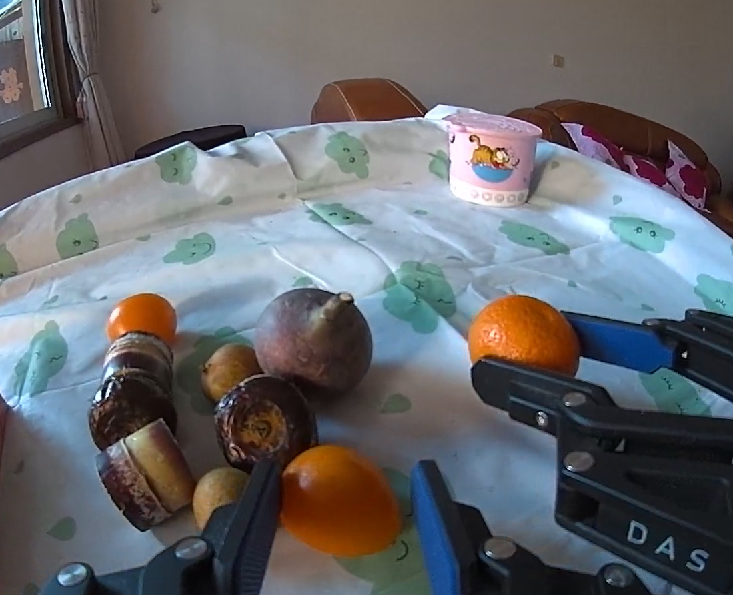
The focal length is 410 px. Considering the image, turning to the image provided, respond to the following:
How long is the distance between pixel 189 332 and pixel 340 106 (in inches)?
53.29

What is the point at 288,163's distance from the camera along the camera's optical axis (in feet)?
1.29

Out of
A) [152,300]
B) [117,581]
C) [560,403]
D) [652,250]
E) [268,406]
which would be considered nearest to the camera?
[117,581]

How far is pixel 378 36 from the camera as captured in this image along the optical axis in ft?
6.78

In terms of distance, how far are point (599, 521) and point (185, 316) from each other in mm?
228

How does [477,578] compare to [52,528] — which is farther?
[52,528]

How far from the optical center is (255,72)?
81.36 inches

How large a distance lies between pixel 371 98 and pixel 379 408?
1366mm

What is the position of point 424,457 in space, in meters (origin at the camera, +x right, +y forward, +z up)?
(0.023, 0.147, -0.061)

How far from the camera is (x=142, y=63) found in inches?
73.21

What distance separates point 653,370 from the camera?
12.9 centimetres

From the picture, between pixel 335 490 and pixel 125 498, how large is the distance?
0.225 feet

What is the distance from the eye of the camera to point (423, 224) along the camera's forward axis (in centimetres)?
33.6

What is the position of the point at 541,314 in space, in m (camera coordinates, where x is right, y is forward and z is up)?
(0.066, 0.145, -0.004)

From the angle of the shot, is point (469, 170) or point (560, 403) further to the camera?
point (469, 170)

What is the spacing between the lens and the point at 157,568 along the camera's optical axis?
2.23 inches

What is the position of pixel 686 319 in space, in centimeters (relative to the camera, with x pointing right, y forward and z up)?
(13.8, 13.6, -0.2)

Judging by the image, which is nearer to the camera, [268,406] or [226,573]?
[226,573]

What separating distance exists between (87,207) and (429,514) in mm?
395

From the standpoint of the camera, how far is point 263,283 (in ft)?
0.84

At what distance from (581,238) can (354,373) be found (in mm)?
283

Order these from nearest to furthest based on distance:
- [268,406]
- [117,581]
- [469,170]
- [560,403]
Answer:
[117,581], [560,403], [268,406], [469,170]

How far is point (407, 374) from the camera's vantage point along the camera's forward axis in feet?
0.61
